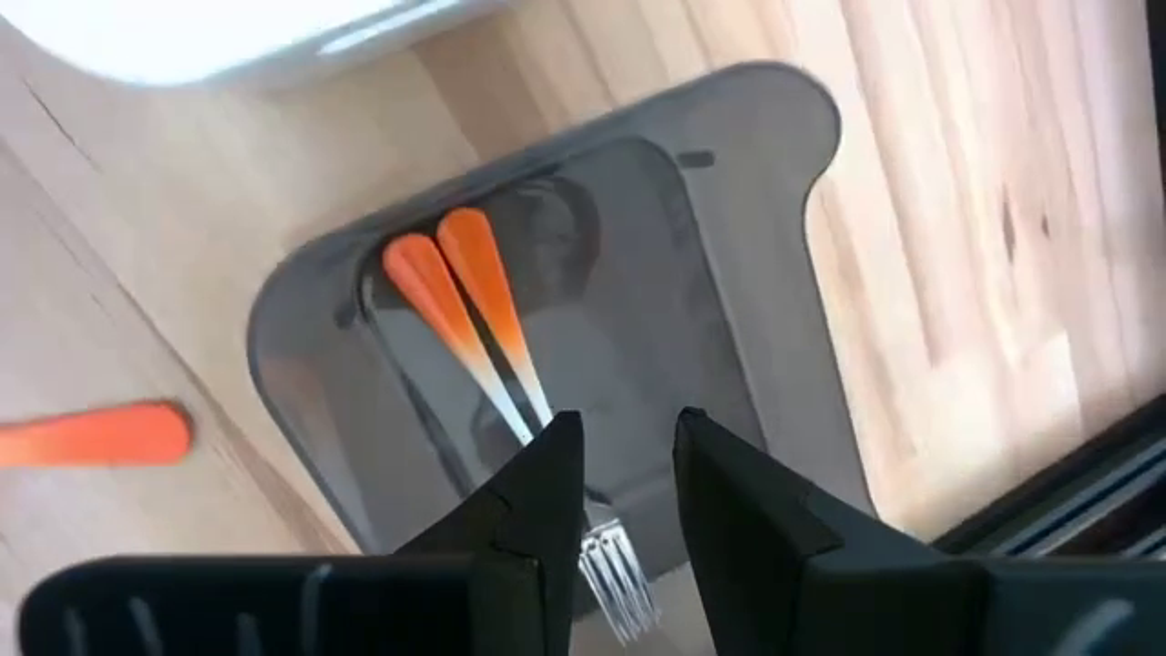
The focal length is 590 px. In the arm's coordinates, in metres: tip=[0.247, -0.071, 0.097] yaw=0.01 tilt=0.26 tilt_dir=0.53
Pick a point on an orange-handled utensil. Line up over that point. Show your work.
Orange-handled utensil: pixel (135, 434)
Spot straight below the gripper: (537, 312)
Offset right in the picture ~ -0.133 m
Offset up in the picture ~ -0.034 m
Picture right, in the arm's axes = (cos(yaw), sin(yaw)) = (cos(0.01), sin(0.01)) = (1.000, 0.010)
Picture up, in the arm's axes = (-sin(yaw), cos(yaw)) = (-0.010, 1.000)
Move = offset right * picture right + offset up * picture up = -0.133 * (1.000, 0.010) + (-0.034) * (-0.010, 1.000) = (-0.133, -0.035) m
New position = tip + move = (0.247, -0.071) + (-0.133, -0.035) = (0.114, -0.106) m
Distance to move = sqrt((-0.133)**2 + (-0.035)**2) = 0.138 m
Lined up already (within 0.02 m)? 0.138 >= 0.02, so no
